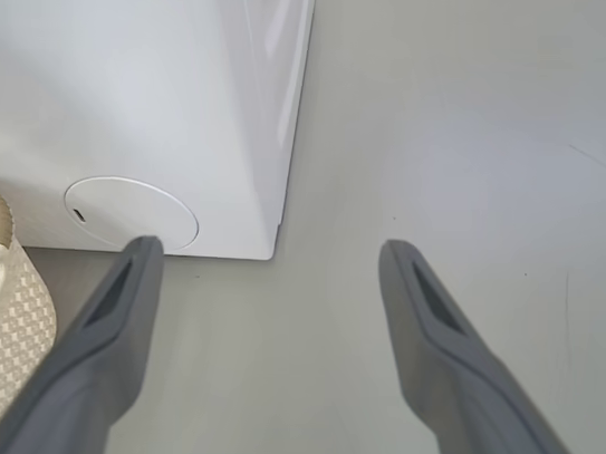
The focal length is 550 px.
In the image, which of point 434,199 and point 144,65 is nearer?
point 144,65

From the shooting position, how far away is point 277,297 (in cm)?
43.2

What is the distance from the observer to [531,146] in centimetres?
49.6

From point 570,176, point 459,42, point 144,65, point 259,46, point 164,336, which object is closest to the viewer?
point 144,65

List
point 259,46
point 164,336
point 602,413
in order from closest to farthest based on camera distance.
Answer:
point 259,46 → point 602,413 → point 164,336

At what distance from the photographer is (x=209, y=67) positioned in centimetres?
26.8

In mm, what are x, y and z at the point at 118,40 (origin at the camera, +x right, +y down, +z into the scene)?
(-92, -93, 258)

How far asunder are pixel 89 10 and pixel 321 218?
0.890ft

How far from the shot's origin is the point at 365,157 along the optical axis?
0.502 m

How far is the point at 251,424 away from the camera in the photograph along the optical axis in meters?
0.381

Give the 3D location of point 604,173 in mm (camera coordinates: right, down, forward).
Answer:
(250, -46, 474)

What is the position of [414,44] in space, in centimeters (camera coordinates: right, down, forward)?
(12.0, -19.7, 58.3)

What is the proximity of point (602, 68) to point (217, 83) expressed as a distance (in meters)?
0.437

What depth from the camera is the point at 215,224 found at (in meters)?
0.391

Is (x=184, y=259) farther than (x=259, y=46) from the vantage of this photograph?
Yes

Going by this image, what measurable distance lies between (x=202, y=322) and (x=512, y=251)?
24.3cm

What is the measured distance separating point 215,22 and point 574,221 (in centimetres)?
33.7

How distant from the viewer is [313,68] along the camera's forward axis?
574mm

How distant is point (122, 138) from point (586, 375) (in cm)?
33.4

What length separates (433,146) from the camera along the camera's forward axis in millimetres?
504

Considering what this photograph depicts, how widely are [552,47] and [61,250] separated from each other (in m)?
0.520

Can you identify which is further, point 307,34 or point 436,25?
point 436,25

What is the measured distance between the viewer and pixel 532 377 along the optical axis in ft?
1.264
